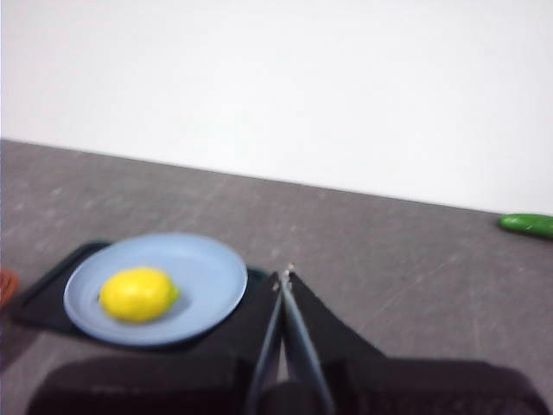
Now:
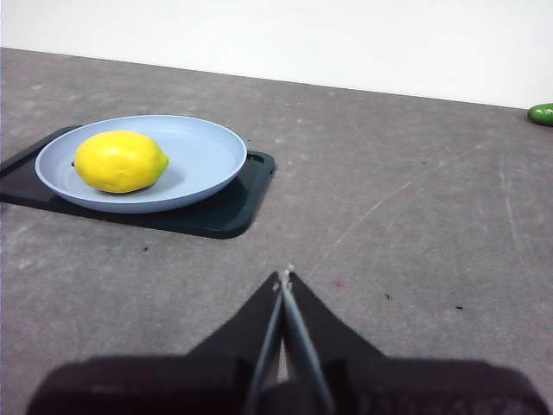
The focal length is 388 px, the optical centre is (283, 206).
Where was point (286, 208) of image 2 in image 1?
hidden
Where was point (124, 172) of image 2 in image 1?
[143, 308]
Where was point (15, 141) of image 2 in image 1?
[40, 257]
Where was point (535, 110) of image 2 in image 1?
[504, 219]
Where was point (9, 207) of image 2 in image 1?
[39, 334]
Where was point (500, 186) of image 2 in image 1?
[469, 305]
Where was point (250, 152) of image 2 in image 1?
[249, 268]
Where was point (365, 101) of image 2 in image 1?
[351, 204]
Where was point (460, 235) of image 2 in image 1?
hidden
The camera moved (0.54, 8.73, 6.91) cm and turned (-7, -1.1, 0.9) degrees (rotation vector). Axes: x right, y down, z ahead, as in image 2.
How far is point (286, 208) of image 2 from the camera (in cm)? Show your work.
Same point in image 1: hidden, so can't triangulate
Estimated depth ≈ 39.1 cm
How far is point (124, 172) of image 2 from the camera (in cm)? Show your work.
Same point in image 1: (143, 308)
Lens distortion: small
Corrected for the turn = (143, 308) rotated by (7, 1.1, -0.9) degrees = (156, 260)
Shift in y = 260 − 172 = 88 px
Pixels from centre = 260 − 206 = 54 px
Depth = (focal length × move down − pixels from centre × move ahead) / shift = (388 × 8.73 − 54 × 6.91) / 88 = (3387.24 − 373.14) / 88 = 3014.1 / 88 = 34.3 cm
